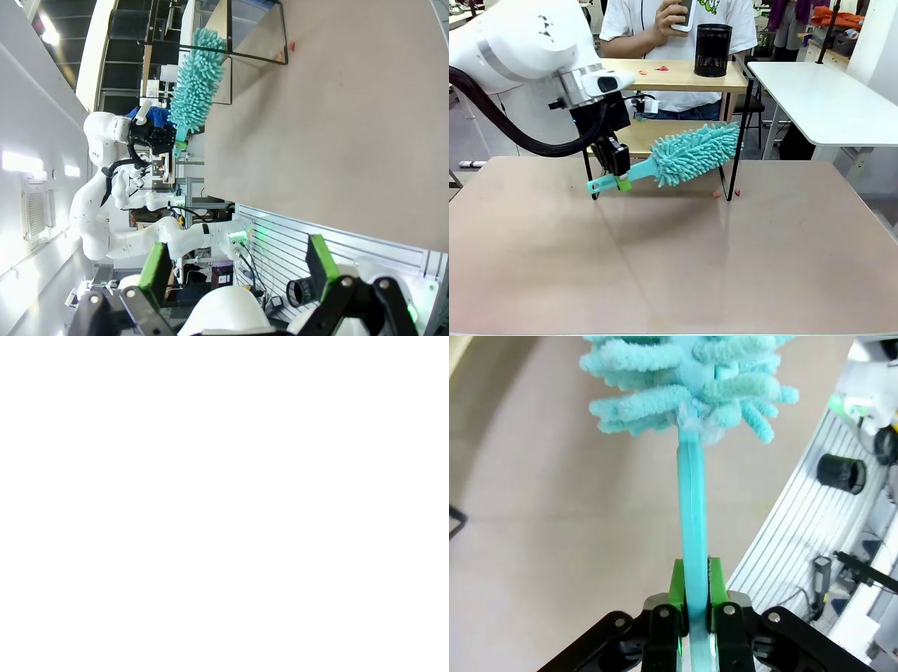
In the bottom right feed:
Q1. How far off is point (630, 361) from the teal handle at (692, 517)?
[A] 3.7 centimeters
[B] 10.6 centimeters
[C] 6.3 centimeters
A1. C

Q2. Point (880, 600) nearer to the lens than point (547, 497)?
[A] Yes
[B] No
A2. B

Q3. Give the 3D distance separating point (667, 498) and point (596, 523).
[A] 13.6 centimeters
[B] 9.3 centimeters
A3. B

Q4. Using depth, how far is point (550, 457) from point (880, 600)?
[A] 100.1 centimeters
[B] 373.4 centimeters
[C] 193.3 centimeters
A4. A

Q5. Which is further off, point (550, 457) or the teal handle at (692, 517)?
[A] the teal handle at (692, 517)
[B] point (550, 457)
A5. B

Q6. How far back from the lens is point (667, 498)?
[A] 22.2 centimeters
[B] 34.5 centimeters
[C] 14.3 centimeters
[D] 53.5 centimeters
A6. B

